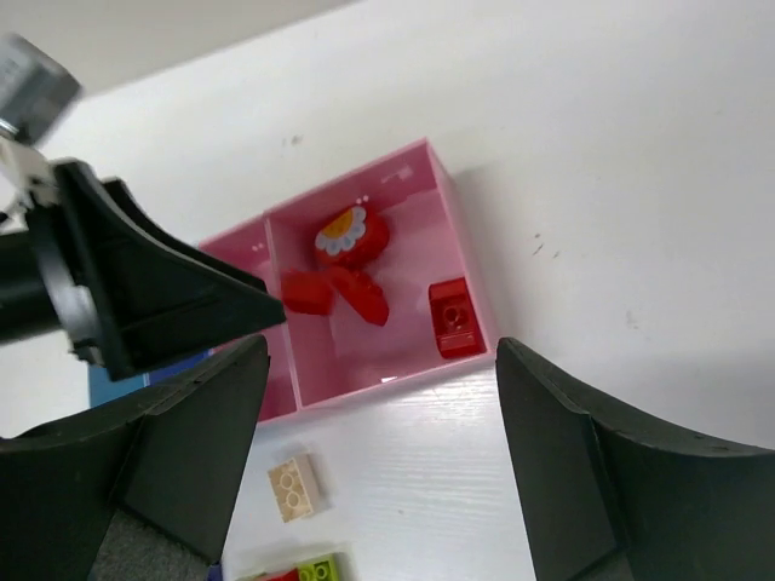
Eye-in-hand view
How should the gripper move laterally to line up with the wider pink tray at 337,356: to the right or to the left?
=> left
To be placed on the wider pink tray at 337,356, does the chunky red lego at 356,236 have to go down or up in the frame?
=> down
which way do i move the gripper sideways to line up with the chunky red lego at 356,236?
=> left
